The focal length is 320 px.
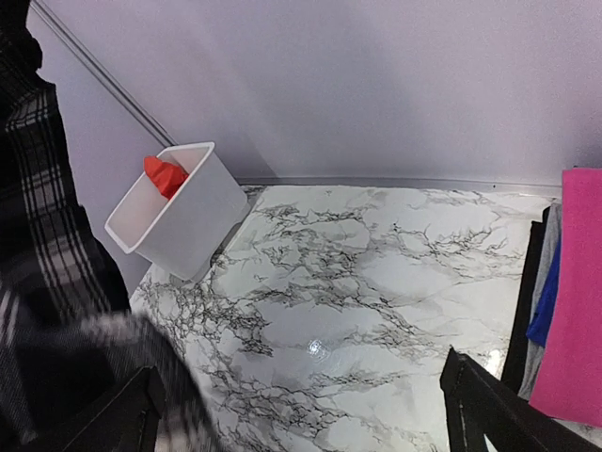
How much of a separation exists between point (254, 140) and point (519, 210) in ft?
1.713

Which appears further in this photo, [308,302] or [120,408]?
[308,302]

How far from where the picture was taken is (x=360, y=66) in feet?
1.260

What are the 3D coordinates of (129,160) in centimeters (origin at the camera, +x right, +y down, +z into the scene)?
(-47.2, -18.1, 84.0)

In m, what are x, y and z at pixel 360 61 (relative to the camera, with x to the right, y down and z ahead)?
(0.087, -0.208, 0.376)

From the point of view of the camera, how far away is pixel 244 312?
20.88 inches

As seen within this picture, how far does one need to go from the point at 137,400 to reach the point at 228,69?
1.800ft

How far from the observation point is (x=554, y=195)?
33.1 centimetres

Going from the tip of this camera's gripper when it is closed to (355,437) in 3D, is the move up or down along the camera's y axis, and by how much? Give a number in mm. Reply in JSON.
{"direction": "down", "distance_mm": 188}

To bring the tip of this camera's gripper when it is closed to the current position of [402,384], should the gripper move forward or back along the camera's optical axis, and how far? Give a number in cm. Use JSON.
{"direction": "forward", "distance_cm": 22.6}

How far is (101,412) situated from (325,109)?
49.4 centimetres

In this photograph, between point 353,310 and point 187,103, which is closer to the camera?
point 353,310

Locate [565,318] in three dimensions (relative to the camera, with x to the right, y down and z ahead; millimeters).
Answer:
(233, 81, 200)

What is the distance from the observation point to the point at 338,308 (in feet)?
1.425

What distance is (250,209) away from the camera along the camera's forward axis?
0.719m

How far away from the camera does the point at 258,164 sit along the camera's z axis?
0.754 meters

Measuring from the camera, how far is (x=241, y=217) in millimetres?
704

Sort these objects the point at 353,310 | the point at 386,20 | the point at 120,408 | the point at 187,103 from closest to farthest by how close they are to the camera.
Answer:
the point at 120,408 < the point at 386,20 < the point at 353,310 < the point at 187,103

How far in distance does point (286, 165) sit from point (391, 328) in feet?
1.420

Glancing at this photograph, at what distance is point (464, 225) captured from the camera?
397 mm

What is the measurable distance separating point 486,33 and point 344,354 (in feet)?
1.338

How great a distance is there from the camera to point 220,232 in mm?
670

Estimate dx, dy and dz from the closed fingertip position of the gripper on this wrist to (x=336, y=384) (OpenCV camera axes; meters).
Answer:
(0.052, 0.146, 0.270)

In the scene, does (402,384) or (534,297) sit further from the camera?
(402,384)

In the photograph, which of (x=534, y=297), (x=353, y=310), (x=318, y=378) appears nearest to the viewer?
(x=534, y=297)

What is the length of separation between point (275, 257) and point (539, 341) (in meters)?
0.437

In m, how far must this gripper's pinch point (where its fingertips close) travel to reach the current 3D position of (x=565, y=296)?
0.265
